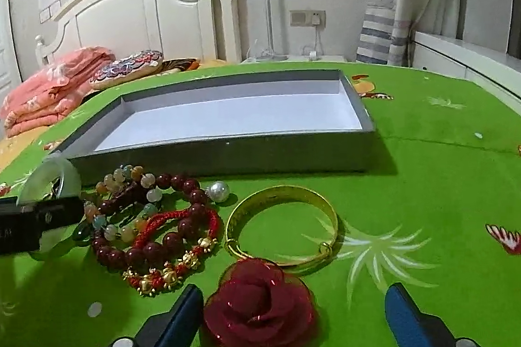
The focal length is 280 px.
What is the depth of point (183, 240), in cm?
15.1
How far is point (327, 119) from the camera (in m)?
0.257
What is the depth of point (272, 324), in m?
0.098
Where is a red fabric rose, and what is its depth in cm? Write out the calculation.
Pixel: (262, 313)
Opposite edges: (217, 287), (307, 341)
Span in the image = √((307 - 217)² + (341 - 287)²) = 105 px
Actual span ≈ 4.1 cm
Distance from the camera = focal length · actual span / span in the image = 280 · 4.1 / 105 = 10.9 cm
